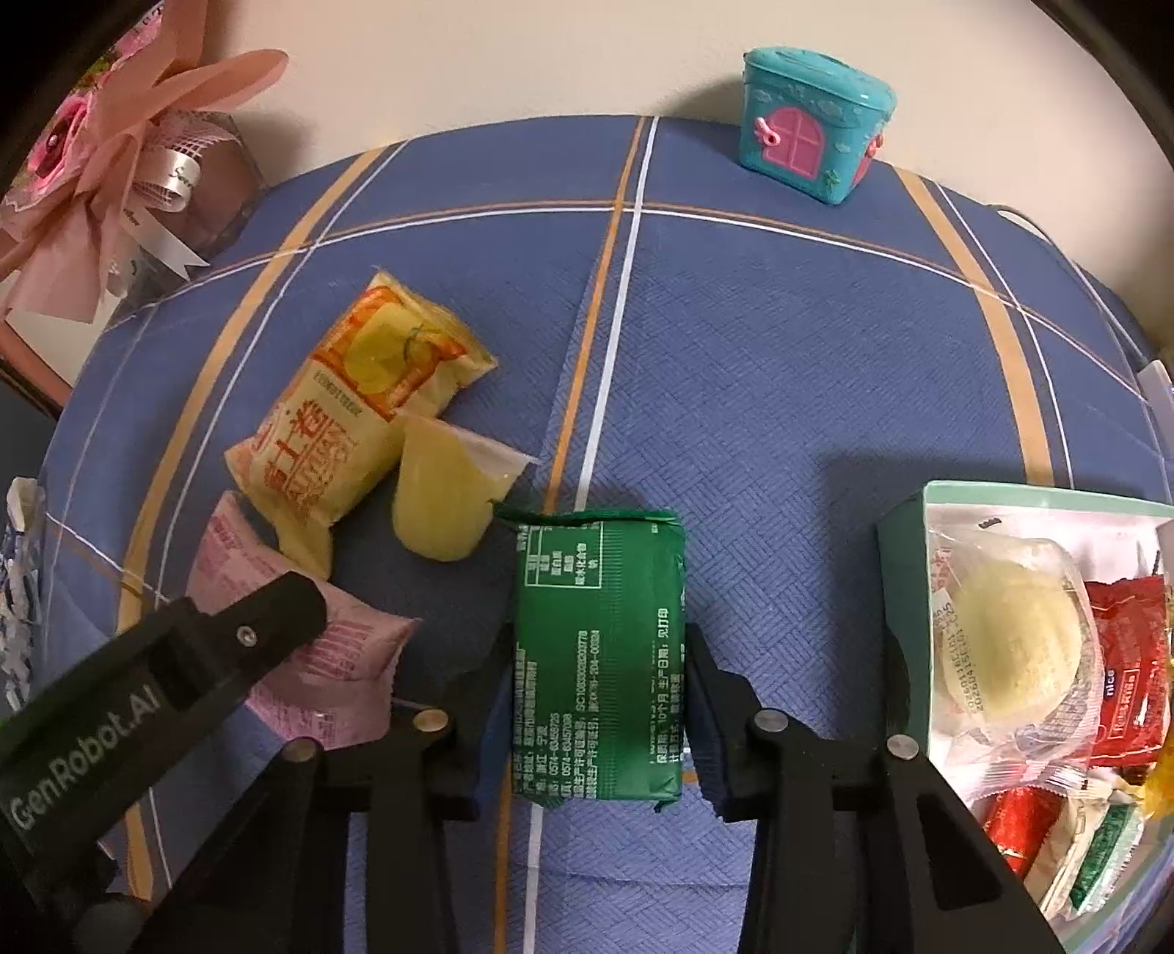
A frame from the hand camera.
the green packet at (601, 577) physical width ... 4 centimeters
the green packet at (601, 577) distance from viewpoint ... 10 centimeters
